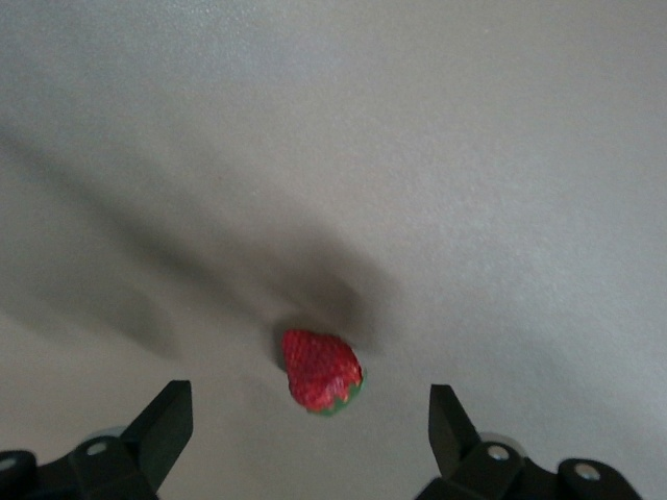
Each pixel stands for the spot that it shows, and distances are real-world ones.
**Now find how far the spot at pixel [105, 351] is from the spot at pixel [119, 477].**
~4.1 in.

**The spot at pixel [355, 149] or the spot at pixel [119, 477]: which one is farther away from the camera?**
The spot at pixel [355, 149].

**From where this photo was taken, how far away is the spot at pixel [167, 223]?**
~6.4 in.

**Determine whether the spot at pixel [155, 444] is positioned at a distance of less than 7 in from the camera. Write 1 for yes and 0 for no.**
1

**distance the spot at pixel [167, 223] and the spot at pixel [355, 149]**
~3.2 in.

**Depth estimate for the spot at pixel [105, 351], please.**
~6.9 in.

